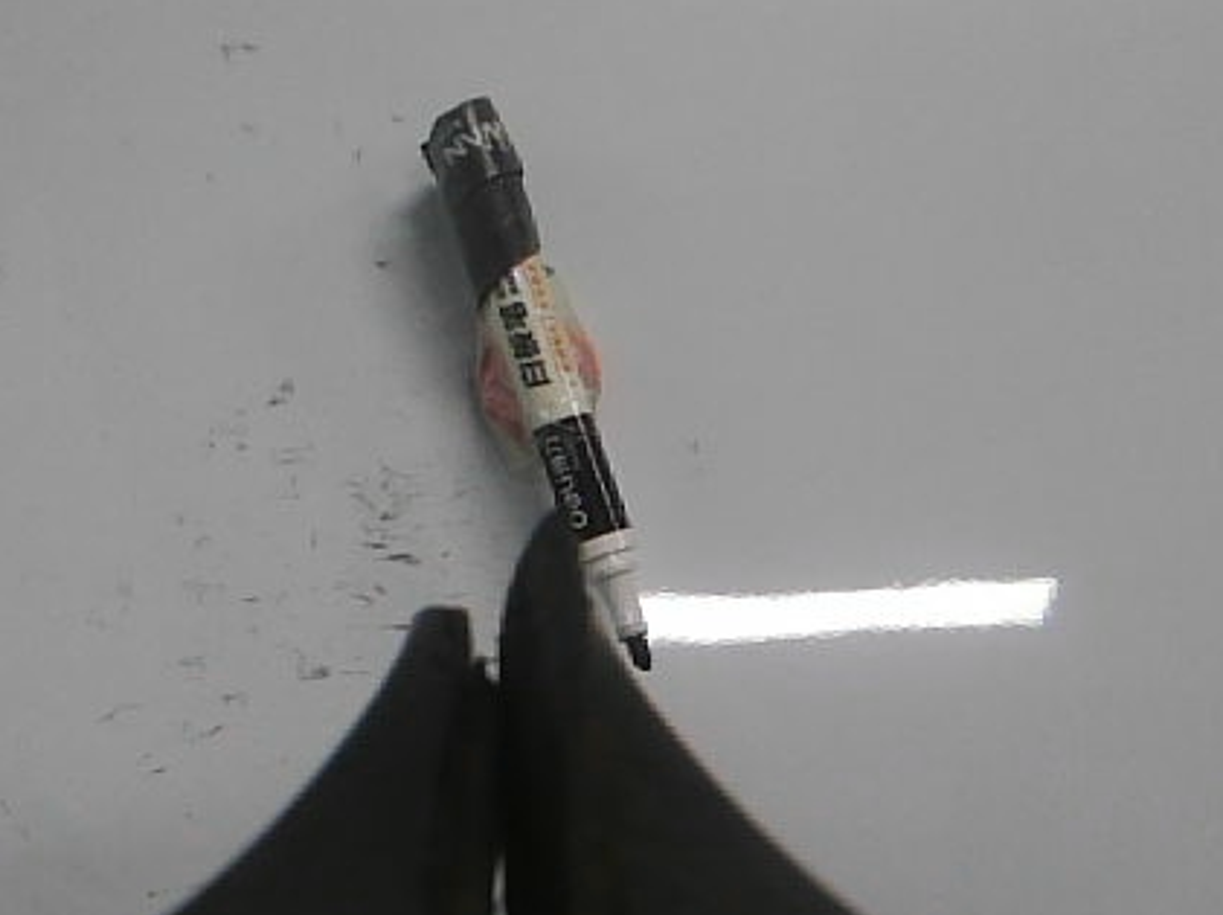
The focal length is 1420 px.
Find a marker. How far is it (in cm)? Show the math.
Location: (538, 361)
Opposite edges: (484, 402), (597, 375)
Span in pixels = sqrt((597 - 484)^2 + (402 - 375)^2) = 116 px
Actual span ≈ 2.8 cm
Depth = focal length * actual span / span in pixels = 1420 * 2.8 / 116 = 34.3 cm
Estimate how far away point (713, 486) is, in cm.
34.3
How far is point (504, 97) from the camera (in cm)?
36.6
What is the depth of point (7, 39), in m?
0.37
